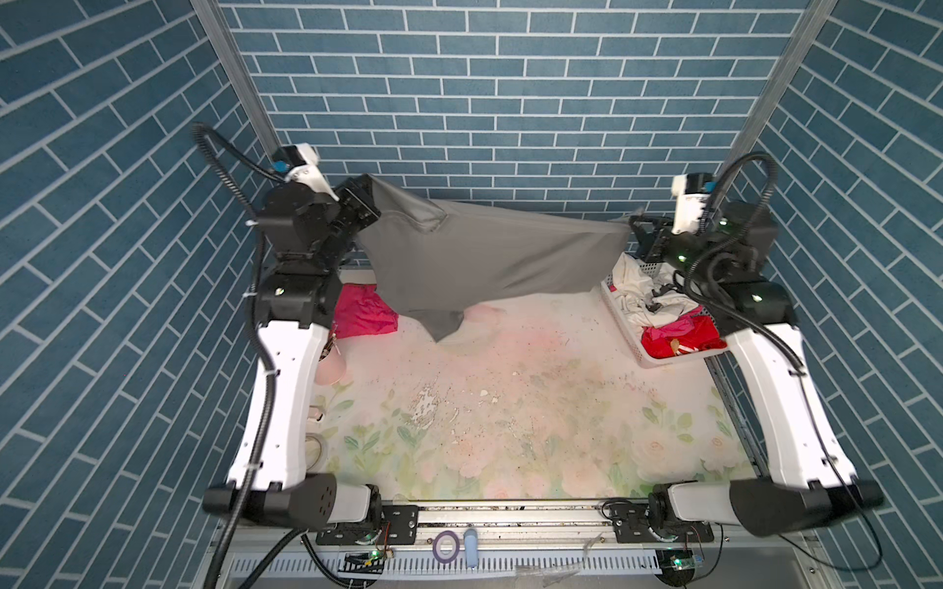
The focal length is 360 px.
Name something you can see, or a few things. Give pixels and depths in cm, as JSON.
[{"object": "magenta garment in basket", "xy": [667, 330], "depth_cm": 101.0}]
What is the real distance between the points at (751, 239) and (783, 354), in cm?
14.0
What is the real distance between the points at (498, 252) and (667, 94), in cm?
55.6
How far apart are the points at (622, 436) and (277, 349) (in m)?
0.78
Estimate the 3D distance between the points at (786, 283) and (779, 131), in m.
0.35
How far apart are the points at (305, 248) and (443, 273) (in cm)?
43.8
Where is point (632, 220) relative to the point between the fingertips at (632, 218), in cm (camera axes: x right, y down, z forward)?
-0.2, 0.5, -0.6
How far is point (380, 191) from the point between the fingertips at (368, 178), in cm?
2.8
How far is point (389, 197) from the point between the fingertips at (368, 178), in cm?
4.3
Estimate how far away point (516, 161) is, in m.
0.97
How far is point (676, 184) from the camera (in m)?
0.56
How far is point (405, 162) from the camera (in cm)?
97.5
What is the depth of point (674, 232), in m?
0.57
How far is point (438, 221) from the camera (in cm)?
66.6
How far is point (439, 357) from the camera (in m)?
1.02
